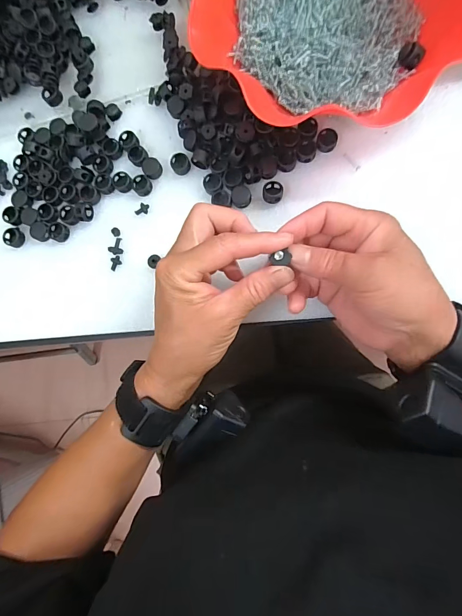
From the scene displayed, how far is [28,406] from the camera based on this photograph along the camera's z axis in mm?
1186

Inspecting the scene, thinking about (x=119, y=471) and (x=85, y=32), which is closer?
(x=119, y=471)

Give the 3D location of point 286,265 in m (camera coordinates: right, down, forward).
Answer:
(0.037, -0.028, 0.231)

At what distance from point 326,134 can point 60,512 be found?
1.179 ft

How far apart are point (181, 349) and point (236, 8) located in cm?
29.7

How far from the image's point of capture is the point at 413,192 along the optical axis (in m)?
0.285

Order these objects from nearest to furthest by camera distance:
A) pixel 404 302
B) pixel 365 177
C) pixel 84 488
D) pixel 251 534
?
pixel 251 534
pixel 404 302
pixel 84 488
pixel 365 177

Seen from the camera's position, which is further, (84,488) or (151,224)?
(151,224)

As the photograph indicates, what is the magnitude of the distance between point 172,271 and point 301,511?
0.516 feet

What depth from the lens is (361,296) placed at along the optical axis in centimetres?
21.8

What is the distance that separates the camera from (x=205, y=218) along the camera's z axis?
0.242m

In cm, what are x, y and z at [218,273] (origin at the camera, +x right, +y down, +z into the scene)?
(-1.0, -2.8, 28.6)

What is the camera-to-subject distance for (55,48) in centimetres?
33.8

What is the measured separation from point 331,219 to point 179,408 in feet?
0.565

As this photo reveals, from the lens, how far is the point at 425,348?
226 mm

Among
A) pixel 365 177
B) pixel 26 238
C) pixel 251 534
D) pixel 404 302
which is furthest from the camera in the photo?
pixel 26 238

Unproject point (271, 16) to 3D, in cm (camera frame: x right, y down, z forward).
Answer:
(3.3, -24.2, 29.1)

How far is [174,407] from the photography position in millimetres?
251

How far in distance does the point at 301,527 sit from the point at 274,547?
0.018 m

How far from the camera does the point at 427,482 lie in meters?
0.199

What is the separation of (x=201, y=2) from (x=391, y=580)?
387mm

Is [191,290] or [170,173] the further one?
[170,173]

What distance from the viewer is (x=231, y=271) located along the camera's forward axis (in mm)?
272
